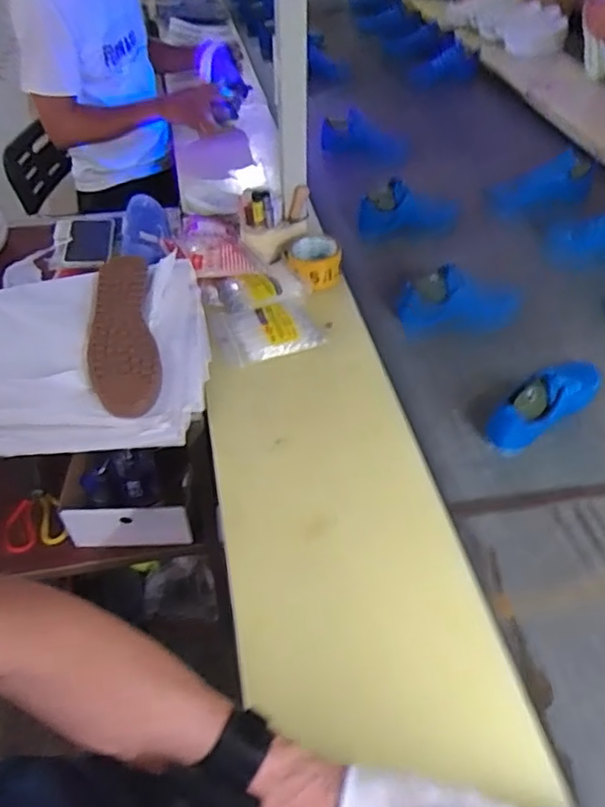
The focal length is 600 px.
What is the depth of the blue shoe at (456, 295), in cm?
100.2
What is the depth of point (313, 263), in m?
0.966
